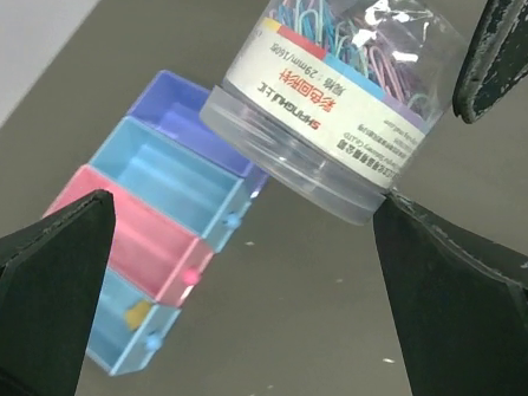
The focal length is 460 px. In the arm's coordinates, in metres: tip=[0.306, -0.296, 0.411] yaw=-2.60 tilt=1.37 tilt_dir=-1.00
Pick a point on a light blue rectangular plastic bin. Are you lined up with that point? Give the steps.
Light blue rectangular plastic bin: pixel (175, 180)
Spot straight below the gripper: (314, 330)
Error right in the picture ~ -0.158 m
Error up in the picture ~ 0.176 m
Picture right, in the arm's axes = (cos(yaw), sin(yaw)) = (cos(-2.60), sin(-2.60)) = (-0.857, -0.516)
Picture up, in the arm's axes = (-sin(yaw), cos(yaw)) = (0.516, -0.857)
Move = error right * picture right + error up * picture up = -0.158 * (-0.857, -0.516) + 0.176 * (0.516, -0.857) = (0.226, -0.069) m
New position = tip + move = (0.306, -0.296) + (0.226, -0.069) = (0.532, -0.365) m
Length of the move = sqrt(0.226**2 + (-0.069)**2) = 0.236 m
Lined up (within 0.02 m)? 0.236 >= 0.02, so no
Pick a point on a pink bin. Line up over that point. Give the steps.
Pink bin: pixel (162, 258)
Spot straight below the gripper: (314, 330)
Error right in the picture ~ -0.169 m
Error up in the picture ~ 0.080 m
Picture right, in the arm's axes = (cos(yaw), sin(yaw)) = (cos(-2.60), sin(-2.60)) = (-0.857, -0.516)
Picture up, in the arm's axes = (-sin(yaw), cos(yaw)) = (0.516, -0.857)
Move = error right * picture right + error up * picture up = -0.169 * (-0.857, -0.516) + 0.080 * (0.516, -0.857) = (0.186, 0.019) m
New position = tip + move = (0.306, -0.296) + (0.186, 0.019) = (0.492, -0.277) m
Length of the move = sqrt(0.186**2 + 0.019**2) = 0.187 m
Already lined up (within 0.02 m)? 0.187 >= 0.02, so no
